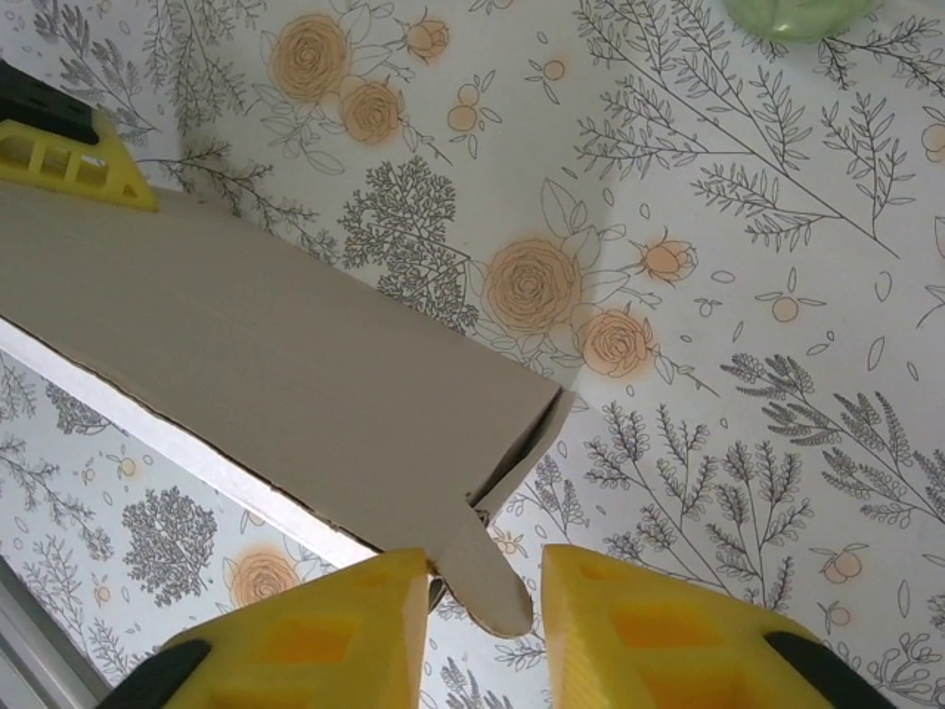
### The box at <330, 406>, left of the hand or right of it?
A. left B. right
A.

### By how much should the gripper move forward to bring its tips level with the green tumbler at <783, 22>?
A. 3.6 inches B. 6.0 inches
B.

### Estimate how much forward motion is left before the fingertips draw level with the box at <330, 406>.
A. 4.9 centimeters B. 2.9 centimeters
A.

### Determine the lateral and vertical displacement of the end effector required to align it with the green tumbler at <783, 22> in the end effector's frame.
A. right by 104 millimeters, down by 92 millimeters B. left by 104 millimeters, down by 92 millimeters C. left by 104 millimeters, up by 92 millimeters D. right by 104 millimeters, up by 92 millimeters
D.

